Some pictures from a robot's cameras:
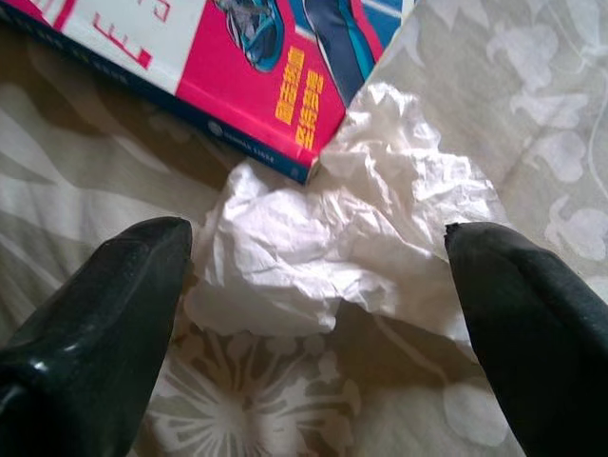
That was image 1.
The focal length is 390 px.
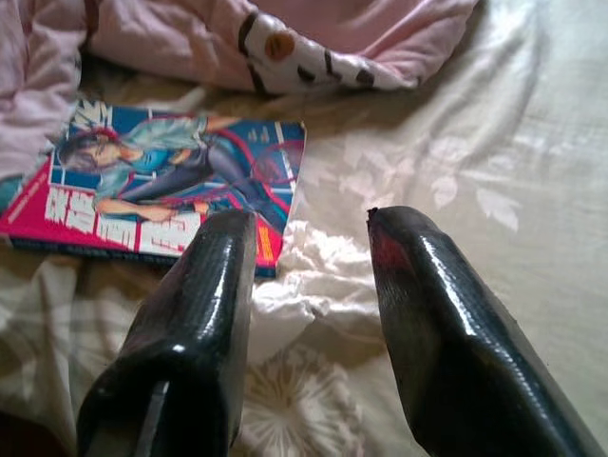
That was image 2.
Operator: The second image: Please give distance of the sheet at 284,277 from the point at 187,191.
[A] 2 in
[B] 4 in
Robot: B
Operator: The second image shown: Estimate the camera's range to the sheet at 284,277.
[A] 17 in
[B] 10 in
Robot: B
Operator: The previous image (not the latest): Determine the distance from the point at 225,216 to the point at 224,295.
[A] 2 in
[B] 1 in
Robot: B
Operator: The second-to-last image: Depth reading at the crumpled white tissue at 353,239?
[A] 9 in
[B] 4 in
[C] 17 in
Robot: B
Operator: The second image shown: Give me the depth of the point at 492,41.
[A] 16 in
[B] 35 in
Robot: A
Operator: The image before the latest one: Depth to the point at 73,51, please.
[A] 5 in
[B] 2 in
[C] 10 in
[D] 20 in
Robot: A
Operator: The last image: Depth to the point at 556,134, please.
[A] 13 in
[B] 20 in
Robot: A
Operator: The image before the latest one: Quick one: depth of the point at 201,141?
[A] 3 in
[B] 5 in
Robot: B
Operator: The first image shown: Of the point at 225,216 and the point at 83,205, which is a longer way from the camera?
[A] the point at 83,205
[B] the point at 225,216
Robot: A
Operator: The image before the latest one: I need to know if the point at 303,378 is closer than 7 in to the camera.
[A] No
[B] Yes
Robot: B
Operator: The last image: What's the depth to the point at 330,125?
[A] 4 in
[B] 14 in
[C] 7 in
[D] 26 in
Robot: B
